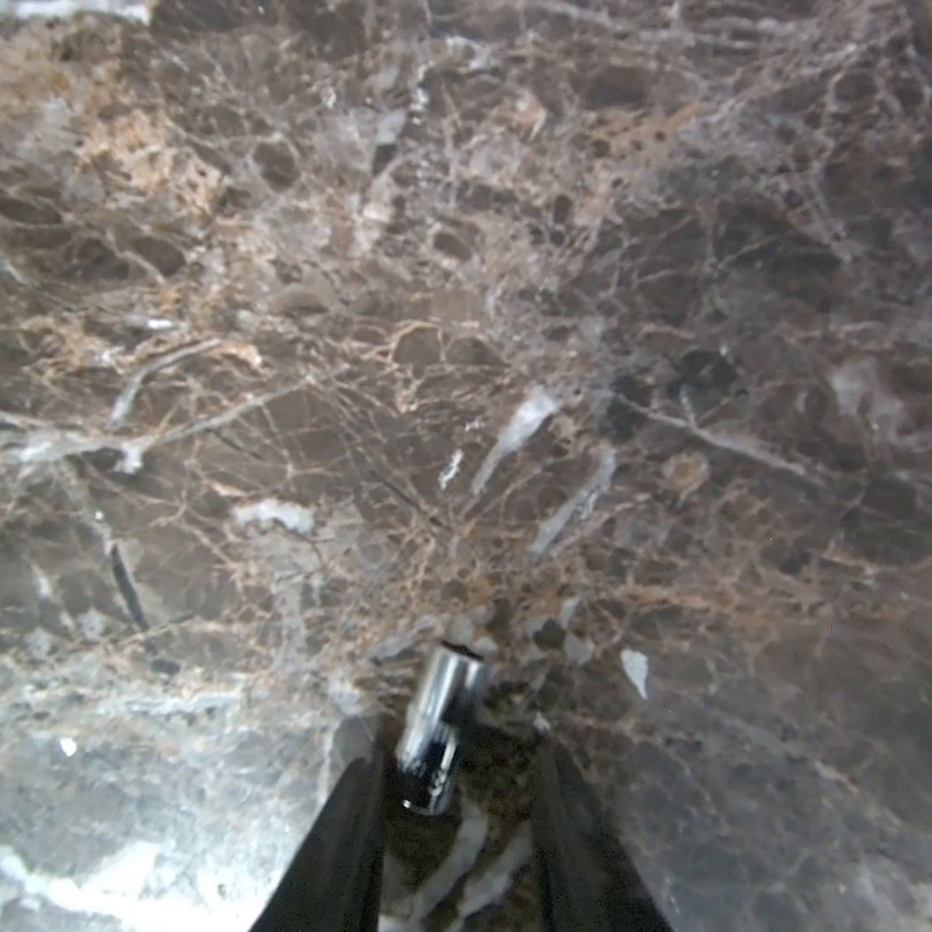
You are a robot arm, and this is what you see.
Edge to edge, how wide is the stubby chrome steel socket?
1.1cm
